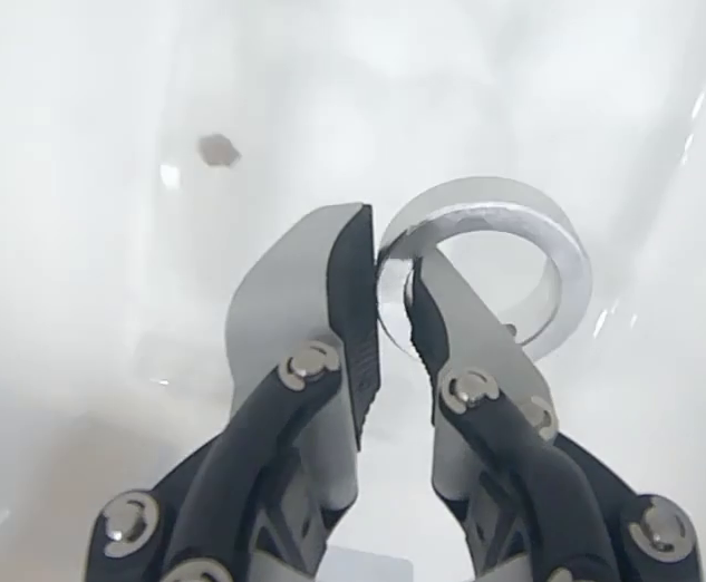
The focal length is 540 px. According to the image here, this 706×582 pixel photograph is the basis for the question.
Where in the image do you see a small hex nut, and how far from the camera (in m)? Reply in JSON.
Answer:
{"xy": [213, 151], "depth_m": 0.176}

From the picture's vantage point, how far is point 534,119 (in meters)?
0.167

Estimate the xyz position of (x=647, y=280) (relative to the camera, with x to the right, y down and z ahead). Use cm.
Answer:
(10.7, -0.4, 19.0)

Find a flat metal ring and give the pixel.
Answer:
(545, 241)

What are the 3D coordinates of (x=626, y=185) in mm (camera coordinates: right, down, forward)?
(92, -35, 175)

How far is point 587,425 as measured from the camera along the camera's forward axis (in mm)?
226

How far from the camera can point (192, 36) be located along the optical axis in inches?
6.34

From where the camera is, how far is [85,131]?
0.572ft

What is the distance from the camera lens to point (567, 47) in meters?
0.157

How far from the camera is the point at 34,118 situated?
17.4 centimetres

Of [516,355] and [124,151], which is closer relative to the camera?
[516,355]

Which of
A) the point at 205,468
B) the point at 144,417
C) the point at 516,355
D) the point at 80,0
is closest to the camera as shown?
the point at 205,468

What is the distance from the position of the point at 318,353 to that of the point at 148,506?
3.6 centimetres

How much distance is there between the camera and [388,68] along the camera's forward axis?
0.162 meters

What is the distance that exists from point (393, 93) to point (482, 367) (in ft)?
0.330

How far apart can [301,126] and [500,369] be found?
4.24 inches

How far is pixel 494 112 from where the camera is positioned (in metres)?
0.166

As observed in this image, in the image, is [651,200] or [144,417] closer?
[651,200]
